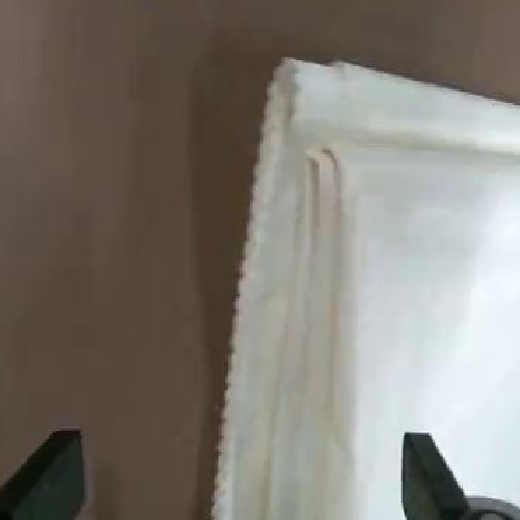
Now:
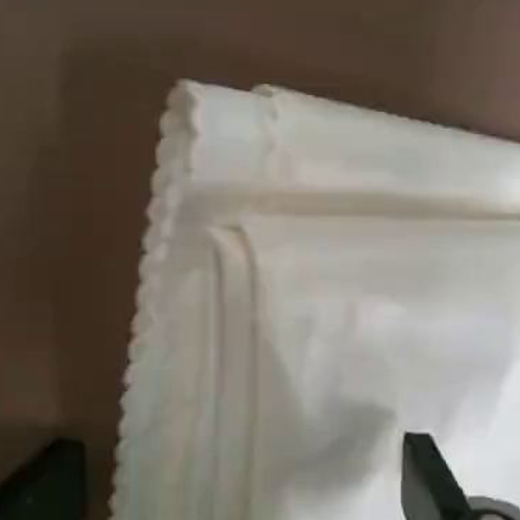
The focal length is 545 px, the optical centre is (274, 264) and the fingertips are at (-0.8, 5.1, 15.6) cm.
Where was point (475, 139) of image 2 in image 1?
[489, 102]
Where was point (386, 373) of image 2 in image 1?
[435, 269]
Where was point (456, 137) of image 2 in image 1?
[475, 100]
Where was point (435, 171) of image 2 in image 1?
[463, 122]
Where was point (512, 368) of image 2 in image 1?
out of view
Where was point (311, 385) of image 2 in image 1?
[378, 273]
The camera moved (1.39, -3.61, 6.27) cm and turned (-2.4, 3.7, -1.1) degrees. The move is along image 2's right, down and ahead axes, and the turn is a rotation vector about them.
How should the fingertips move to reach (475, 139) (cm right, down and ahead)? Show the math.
In image 1: (489, 102)
Lens distortion: small
Corrected for the turn = (489, 102) rotated by (2.4, -3.7, 1.1) degrees = (455, 85)
Disparity in y = 85 − 139 = -54 px
Pixels from centre = 85 − 264 = -179 px
Depth = (focal length × move down − pixels from centre × move ahead) ÷ disparity = (545 × (-3.61) − (-179) × 6.27) ÷ (-54) = (-1967.45 − (-1122.33)) ÷ (-54) = -845.12 ÷ (-54) = 15.7 cm
Right of the camera = (x − centre x) × depth ÷ focal length = (475 − 274) × 15.7 ÷ 545 = 5.8 cm
Down from the camera = (y − centre y) × depth ÷ focal length = (139 − 264) × 15.7 ÷ 545 = -3.6 cm
From the fingertips = (right, down, depth) − fingertips = (5.8, -3.6, 15.7) − (-0.8, 5.1, 15.6) = (6.6, -8.7, 0.1) cm
Is that point where the fingertips would close? no
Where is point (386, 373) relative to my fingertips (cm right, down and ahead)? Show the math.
In image 1: (435, 269)
Lens distortion: small
Corrected for the turn = (435, 269) rotated by (2.4, -3.7, 1.1) degrees = (398, 249)
Disparity in y = 249 − 373 = -124 px
Pixels from centre = 249 − 264 = -15 px
Depth = (focal length × move down − pixels from centre × move ahead) ÷ disparity = (545 × (-3.61) − (-15) × 6.27) ÷ (-124) = (-1967.45 − (-94.05)) ÷ (-124) = -1873.4 ÷ (-124) = 15.1 cm
Right of the camera = (x − centre x) × depth ÷ focal length = (386 − 274) × 15.1 ÷ 545 = 3.1 cm
Down from the camera = (y − centre y) × depth ÷ focal length = (373 − 264) × 15.1 ÷ 545 = 3.0 cm
From the fingertips = (right, down, depth) − fingertips = (3.1, 3.0, 15.1) − (-0.8, 5.1, 15.6) = (3.9, -2.1, -0.5) cm
Is that point where the fingertips would close? no
